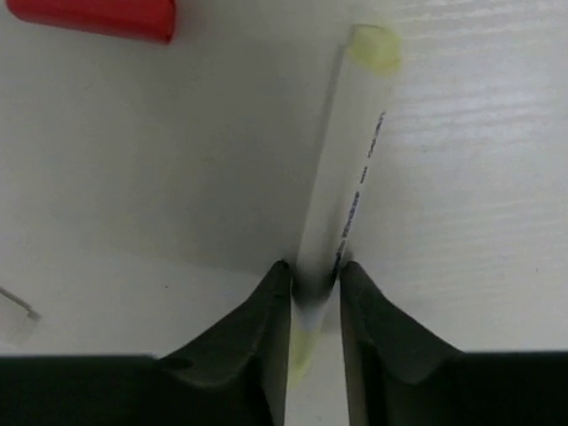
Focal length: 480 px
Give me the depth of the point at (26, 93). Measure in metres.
0.119m
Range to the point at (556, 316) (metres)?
0.158m
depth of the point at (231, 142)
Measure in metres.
0.124m
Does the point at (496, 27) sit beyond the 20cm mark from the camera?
no
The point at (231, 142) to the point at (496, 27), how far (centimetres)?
6.8cm
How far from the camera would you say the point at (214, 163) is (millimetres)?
128mm
